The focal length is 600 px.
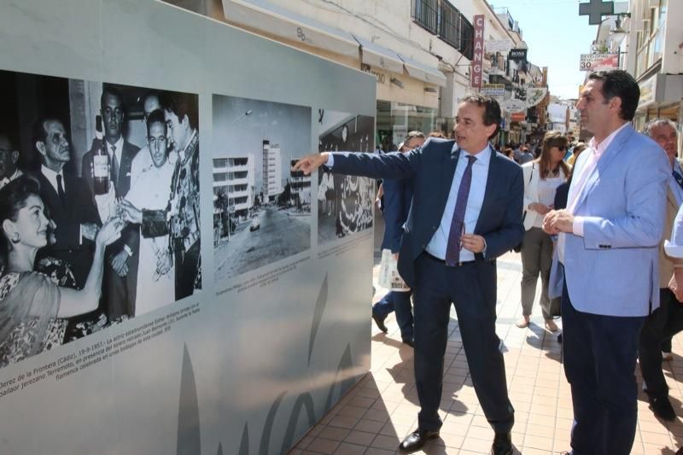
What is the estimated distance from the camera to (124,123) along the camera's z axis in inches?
81.7

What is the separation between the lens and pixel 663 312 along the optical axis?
3.92m

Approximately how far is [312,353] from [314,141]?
1285mm

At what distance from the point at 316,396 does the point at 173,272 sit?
5.62ft

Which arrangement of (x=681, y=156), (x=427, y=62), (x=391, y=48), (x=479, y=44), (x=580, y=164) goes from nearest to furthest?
(x=580, y=164) < (x=681, y=156) < (x=391, y=48) < (x=427, y=62) < (x=479, y=44)

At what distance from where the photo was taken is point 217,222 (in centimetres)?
262

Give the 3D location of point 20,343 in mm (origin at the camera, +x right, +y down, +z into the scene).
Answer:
(-948, 343, 1768)

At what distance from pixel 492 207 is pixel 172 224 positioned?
5.76ft

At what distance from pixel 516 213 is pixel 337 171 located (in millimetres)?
1052

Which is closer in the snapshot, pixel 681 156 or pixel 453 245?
pixel 453 245

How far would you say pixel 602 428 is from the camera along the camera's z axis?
10.00 feet

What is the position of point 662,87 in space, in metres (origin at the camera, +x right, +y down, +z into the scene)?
(7.66, -3.34, 14.23)

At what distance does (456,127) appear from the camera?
328 cm

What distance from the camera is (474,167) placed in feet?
10.9

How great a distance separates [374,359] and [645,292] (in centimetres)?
267

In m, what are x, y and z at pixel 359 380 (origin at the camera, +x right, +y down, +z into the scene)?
(0.13, 1.17, 4.57)

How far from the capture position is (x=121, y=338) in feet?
7.02

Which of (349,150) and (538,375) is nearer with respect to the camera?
(349,150)

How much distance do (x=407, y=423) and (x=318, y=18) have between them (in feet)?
32.0

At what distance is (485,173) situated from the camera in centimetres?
331

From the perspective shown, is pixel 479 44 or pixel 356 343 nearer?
pixel 356 343

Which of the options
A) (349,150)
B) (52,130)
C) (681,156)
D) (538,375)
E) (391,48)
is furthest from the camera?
(391,48)

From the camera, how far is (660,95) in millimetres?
14289
